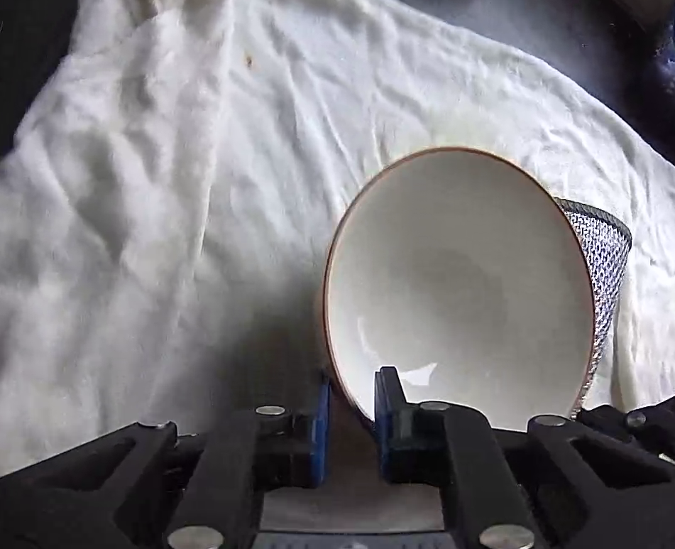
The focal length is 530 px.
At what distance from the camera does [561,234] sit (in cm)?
18.0

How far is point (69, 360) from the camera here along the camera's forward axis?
17.2 centimetres

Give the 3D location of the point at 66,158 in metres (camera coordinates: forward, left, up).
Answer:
(0.180, 0.104, 0.043)

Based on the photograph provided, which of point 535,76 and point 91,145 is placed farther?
point 535,76

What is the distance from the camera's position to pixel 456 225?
180 millimetres

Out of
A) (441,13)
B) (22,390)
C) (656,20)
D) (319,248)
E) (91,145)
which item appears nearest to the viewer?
(22,390)

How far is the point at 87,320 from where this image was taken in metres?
0.177

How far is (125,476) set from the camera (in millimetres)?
74

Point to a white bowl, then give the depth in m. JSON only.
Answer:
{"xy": [455, 280], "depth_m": 0.186}

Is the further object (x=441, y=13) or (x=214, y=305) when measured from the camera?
(x=441, y=13)

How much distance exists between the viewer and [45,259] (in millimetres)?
174

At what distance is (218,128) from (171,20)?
57mm

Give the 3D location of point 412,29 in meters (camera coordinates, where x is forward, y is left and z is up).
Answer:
(0.263, -0.040, 0.132)

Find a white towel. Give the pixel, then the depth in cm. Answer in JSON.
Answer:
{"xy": [213, 138], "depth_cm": 20.3}

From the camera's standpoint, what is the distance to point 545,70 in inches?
11.67

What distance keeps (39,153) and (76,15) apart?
7.2 centimetres

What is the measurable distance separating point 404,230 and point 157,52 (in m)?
0.127

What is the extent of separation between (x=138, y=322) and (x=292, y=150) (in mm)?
98

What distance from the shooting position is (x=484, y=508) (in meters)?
0.066
